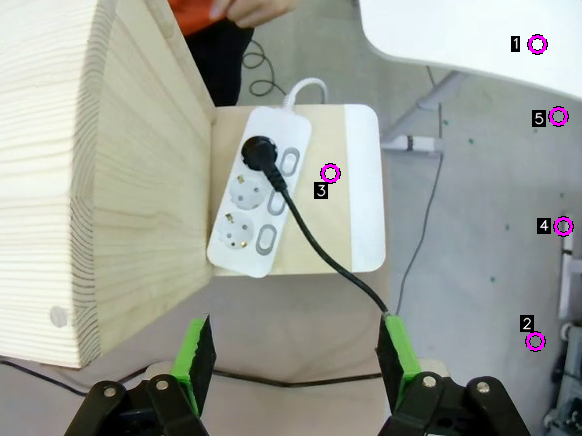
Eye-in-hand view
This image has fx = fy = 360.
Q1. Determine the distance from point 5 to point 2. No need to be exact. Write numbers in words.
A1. One hundred eighteen centimetres.

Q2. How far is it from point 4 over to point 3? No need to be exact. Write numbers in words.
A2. One hundred sixty-eight centimetres.

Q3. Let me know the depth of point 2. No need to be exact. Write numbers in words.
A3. One hundred thirty-nine centimetres.

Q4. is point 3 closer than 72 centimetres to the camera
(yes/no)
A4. Yes.

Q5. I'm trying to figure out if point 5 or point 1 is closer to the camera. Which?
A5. Point 1.

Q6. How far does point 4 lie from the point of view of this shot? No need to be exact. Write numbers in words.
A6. One hundred forty-four centimetres.

